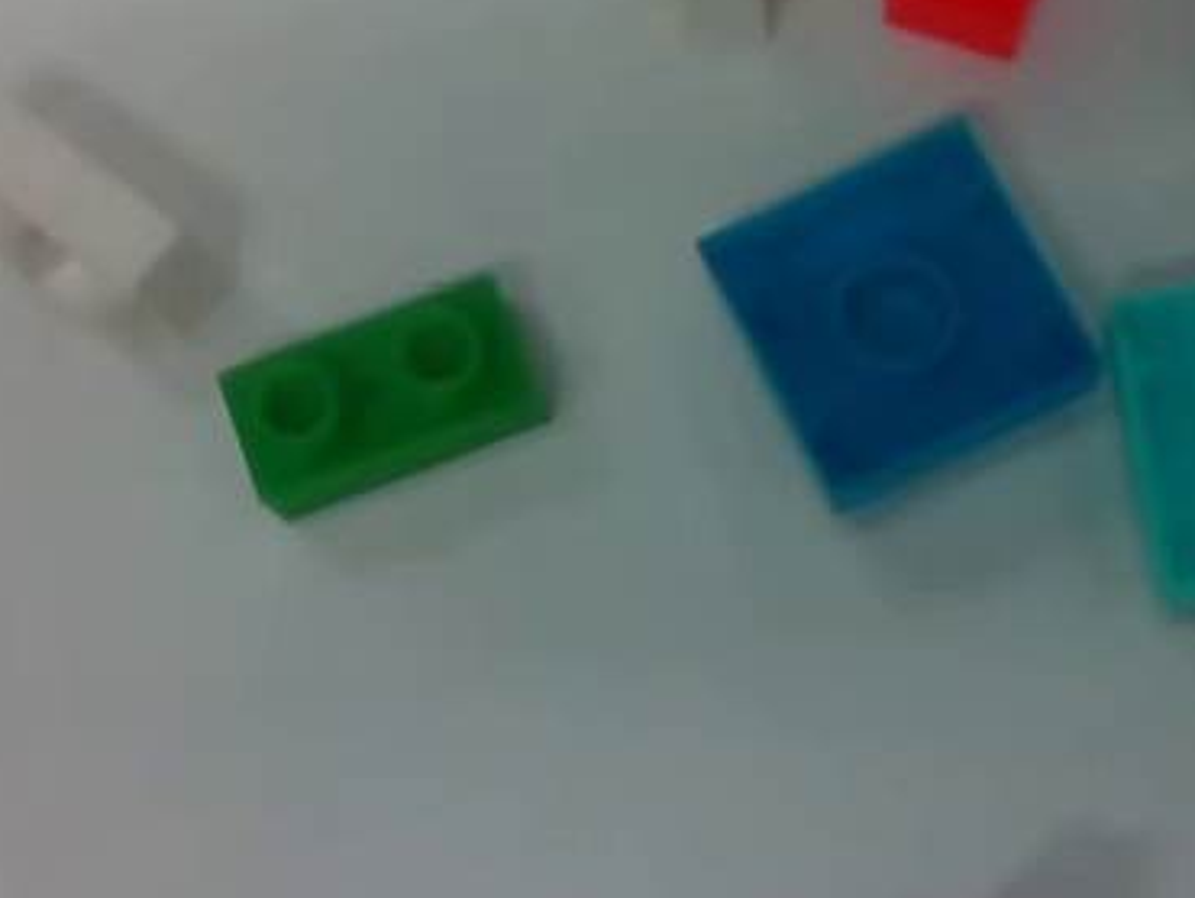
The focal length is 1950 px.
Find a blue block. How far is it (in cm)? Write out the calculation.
Pixel: (915, 331)
Endpoints: (837, 180), (975, 447)
Size in pixels = √((975 − 837)² + (447 − 180)²) = 301 px
Physical size ≈ 3.3 cm
Depth = focal length × physical size / size in pixels = 1950 × 3.3 / 301 = 21.4 cm
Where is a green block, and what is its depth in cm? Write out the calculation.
Pixel: (360, 408)
Endpoints: (245, 449), (529, 343)
Size in pixels = √((529 − 245)² + (449 − 343)²) = 303 px
Physical size ≈ 3.2 cm
Depth = focal length × physical size / size in pixels = 1950 × 3.2 / 303 = 20.6 cm
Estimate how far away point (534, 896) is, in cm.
20.0
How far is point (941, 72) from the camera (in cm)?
22.3
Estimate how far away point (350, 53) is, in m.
0.228
